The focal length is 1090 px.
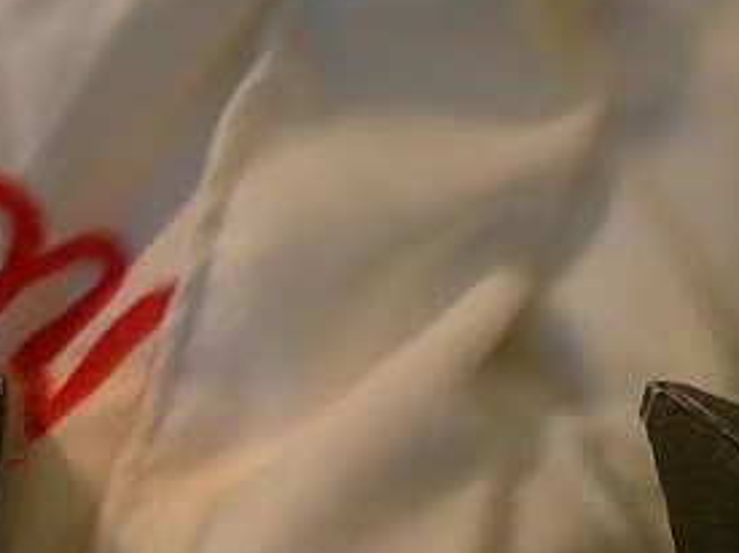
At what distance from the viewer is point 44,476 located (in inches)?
4.21

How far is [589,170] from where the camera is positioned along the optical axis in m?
0.120

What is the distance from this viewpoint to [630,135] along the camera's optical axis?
0.125 metres

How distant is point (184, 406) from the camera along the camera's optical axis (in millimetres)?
103

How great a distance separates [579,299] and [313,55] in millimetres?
38

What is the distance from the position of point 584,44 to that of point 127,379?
6.0 centimetres

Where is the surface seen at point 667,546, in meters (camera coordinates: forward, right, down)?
(0.114, 0.029, 0.027)

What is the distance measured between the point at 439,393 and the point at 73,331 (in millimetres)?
37

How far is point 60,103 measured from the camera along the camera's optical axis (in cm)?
10.4

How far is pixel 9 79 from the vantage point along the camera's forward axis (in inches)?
4.05

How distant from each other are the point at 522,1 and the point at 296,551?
5.8 cm

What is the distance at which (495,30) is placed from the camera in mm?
112

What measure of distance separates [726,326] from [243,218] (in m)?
0.055

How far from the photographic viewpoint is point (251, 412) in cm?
10.3

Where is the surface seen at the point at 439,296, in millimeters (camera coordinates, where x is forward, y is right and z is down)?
(109, 7, 2)

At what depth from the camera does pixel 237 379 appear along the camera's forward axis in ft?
0.338

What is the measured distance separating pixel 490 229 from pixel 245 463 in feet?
0.111

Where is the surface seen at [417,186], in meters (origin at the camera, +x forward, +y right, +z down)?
(0.109, 0.004, -0.009)
